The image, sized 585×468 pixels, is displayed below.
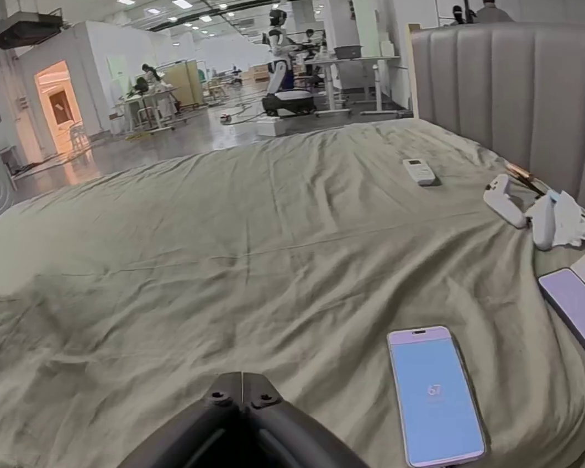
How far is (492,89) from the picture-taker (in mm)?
656

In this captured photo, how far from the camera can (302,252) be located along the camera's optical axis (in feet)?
1.570

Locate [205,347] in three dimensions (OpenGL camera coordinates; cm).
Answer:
(-9.8, -13.1, -33.5)

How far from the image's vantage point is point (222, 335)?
350 millimetres

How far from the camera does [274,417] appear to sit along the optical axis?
3.14 inches

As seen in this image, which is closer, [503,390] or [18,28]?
[503,390]

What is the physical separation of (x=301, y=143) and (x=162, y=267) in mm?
687

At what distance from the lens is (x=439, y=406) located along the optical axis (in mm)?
236

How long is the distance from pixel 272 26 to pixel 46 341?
4.358 m

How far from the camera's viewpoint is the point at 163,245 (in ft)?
1.815

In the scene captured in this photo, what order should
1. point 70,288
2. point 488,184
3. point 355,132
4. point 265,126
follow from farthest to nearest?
point 265,126
point 355,132
point 488,184
point 70,288

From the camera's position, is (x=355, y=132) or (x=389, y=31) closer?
(x=355, y=132)

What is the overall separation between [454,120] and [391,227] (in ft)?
2.034

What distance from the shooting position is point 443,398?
242 millimetres

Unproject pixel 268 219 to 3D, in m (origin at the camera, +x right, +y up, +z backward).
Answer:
(-0.045, 0.028, -0.585)

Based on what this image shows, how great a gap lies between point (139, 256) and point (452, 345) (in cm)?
50.9

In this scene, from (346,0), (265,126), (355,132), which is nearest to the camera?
(355,132)

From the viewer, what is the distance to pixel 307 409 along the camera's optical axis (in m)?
0.258

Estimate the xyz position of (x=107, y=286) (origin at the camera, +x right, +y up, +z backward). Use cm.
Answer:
(-30.4, -8.7, -45.3)

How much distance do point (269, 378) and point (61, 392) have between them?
256 mm

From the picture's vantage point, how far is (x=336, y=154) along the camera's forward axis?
33.76 inches

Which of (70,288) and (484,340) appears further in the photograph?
(70,288)

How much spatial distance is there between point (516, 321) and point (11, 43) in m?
7.850
